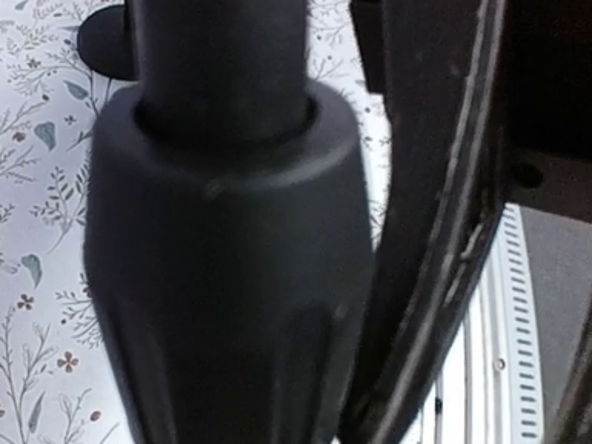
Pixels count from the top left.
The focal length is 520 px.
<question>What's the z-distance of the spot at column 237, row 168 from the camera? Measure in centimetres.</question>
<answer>About 3.6cm.</answer>
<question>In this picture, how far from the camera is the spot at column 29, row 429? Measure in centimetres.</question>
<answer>Looks like 29.3cm.</answer>
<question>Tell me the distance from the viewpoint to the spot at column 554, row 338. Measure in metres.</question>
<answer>That's 0.469m.</answer>
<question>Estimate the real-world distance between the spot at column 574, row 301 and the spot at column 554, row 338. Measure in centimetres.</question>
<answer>~6.2cm</answer>
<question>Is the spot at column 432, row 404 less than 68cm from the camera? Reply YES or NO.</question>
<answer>YES.</answer>
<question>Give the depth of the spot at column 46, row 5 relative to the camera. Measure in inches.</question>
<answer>19.8in or so.</answer>
